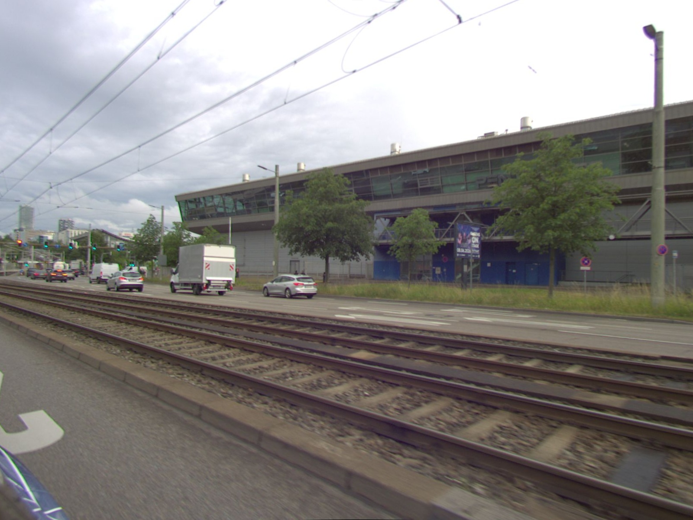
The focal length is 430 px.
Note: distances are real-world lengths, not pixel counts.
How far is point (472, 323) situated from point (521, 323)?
1518mm

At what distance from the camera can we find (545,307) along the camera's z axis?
1929 cm

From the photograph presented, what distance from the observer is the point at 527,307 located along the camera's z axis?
789 inches

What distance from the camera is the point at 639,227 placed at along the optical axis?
4039cm

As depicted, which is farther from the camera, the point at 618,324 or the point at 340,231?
the point at 340,231

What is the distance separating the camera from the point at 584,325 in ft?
43.9

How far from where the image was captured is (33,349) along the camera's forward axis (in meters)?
8.17

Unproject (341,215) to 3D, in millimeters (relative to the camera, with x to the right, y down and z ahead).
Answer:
(-377, -3467, 34800)

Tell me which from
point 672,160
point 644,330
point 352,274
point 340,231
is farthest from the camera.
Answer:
point 352,274

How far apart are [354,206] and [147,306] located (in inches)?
718

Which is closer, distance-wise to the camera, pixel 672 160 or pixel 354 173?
pixel 672 160

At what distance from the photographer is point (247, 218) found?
7337 centimetres

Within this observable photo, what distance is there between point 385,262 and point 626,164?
28.0m

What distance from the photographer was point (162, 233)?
6766cm

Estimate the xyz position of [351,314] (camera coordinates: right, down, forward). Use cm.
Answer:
(20, 194, 1571)

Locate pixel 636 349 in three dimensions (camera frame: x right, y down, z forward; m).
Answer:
(5.56, 1.67, 8.11)

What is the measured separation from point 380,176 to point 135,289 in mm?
33000

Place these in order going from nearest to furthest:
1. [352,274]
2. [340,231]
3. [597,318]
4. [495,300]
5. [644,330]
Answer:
[644,330] < [597,318] < [495,300] < [340,231] < [352,274]

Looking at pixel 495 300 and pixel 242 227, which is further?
pixel 242 227

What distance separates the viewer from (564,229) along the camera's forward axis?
863 inches

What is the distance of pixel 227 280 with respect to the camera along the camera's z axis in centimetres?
2796

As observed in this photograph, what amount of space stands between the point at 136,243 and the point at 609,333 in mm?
71024

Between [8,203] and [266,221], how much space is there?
43303mm
